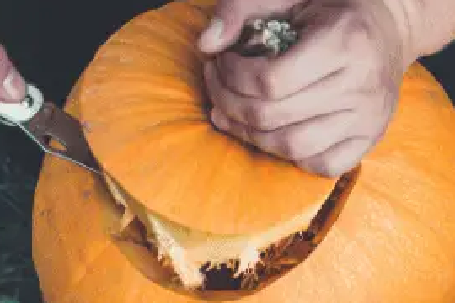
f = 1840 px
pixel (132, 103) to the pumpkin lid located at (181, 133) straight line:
3.6 centimeters
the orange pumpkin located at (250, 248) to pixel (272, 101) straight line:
12.0 centimeters
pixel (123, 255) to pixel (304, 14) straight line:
19.9 centimeters
